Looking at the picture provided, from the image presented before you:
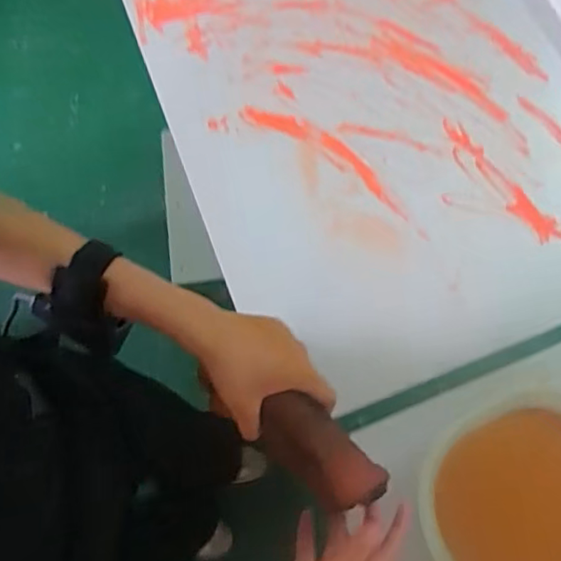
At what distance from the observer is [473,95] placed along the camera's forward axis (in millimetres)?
777

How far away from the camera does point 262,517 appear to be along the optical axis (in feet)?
4.045

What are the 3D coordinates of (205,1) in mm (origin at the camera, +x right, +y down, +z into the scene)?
(-112, -420, 825)

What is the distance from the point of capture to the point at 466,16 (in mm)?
827

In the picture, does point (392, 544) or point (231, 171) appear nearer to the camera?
point (392, 544)

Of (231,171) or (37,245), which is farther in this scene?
(231,171)

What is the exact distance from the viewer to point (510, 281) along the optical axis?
2.215 ft

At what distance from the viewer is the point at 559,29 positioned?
793 mm

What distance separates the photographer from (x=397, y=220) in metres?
0.715

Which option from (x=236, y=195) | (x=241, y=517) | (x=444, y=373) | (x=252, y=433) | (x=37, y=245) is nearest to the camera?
(x=37, y=245)

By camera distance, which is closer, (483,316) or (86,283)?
(86,283)

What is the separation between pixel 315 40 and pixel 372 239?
1.046 ft

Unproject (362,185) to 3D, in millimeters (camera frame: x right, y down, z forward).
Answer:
(109, -128, 735)

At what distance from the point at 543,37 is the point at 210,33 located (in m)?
0.489

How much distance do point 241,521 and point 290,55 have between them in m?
0.959

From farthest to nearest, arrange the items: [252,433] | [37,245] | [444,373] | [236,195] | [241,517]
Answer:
[241,517], [236,195], [444,373], [252,433], [37,245]

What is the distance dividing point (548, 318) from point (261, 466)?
2.564ft

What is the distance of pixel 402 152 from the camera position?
2.454 feet

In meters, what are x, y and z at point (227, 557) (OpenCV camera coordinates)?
(-0.111, 0.577, 1.191)

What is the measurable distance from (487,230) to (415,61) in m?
0.281

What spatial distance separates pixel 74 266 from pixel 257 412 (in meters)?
0.168

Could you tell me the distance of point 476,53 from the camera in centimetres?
79.8

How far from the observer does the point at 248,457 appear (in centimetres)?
123.6
